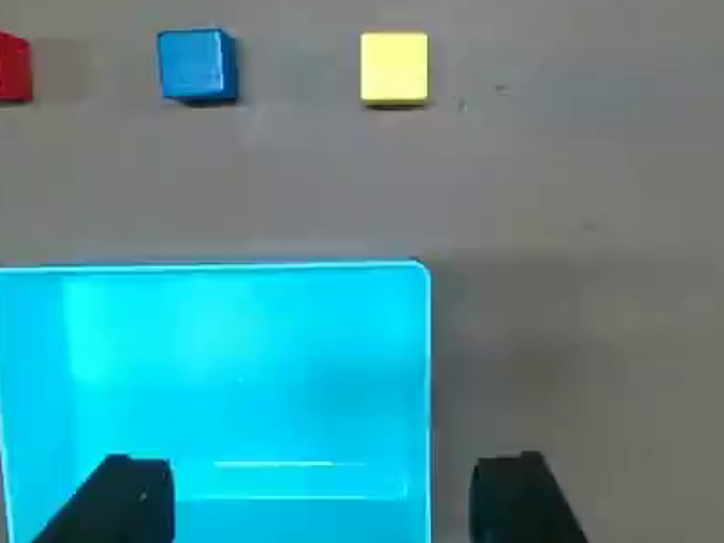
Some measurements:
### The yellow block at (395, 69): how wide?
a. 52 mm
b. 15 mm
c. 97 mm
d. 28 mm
a

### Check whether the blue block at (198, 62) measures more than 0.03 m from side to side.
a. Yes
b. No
a

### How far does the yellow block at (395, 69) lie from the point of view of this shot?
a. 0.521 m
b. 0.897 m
a

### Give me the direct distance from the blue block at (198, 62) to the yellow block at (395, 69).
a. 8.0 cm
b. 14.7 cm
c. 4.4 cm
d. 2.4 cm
b

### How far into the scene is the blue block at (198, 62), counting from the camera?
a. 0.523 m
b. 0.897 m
a

